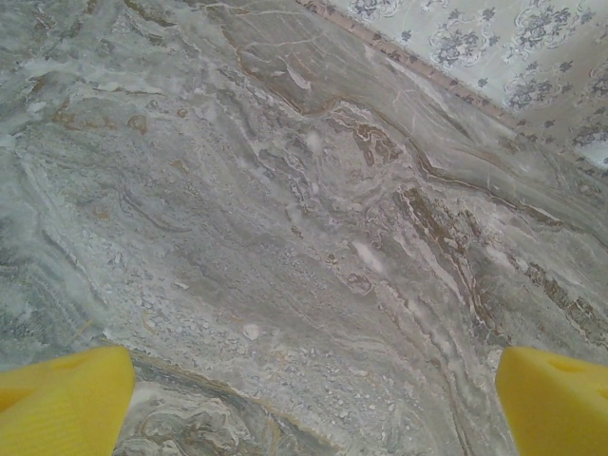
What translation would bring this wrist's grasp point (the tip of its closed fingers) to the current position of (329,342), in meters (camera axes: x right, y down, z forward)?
(0.013, 0.045, 0.169)

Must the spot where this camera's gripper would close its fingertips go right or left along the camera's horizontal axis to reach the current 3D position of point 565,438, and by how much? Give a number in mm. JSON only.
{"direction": "right", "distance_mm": 47}

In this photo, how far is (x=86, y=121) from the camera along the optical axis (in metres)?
0.252

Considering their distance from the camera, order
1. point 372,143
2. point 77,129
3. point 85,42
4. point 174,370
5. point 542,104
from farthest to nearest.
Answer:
point 542,104 > point 372,143 > point 85,42 > point 77,129 > point 174,370

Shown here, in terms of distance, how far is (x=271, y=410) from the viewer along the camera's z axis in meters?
0.229

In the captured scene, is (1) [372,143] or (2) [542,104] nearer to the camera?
(1) [372,143]

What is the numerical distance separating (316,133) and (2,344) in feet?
0.860

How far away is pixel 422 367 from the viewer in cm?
28.4

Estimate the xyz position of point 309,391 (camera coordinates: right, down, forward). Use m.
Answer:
(0.000, 0.107, 0.242)

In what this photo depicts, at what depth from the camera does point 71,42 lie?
0.885 ft

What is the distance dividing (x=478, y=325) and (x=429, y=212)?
0.109m

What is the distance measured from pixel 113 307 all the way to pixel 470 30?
44.3 cm

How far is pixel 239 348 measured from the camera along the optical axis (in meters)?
0.236

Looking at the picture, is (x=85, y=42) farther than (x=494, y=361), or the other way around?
(x=494, y=361)

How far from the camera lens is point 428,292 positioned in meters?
0.316

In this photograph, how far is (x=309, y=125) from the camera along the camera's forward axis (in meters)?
0.333

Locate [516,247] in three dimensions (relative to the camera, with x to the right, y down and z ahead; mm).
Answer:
(217, 20, 386)

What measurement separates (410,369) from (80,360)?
9.78 inches

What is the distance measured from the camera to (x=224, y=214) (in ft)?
0.875

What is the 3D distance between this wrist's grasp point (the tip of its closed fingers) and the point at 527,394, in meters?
0.048

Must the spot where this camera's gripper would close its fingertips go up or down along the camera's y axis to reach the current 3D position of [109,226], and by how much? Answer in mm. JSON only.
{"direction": "up", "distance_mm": 36}

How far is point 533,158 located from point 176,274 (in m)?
0.454

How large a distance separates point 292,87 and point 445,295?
23.1 cm

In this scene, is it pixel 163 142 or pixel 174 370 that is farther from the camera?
pixel 163 142

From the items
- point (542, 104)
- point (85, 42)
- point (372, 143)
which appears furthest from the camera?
point (542, 104)

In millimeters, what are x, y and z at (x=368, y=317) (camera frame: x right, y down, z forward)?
(45, 67, 282)

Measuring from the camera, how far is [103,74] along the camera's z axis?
0.270m
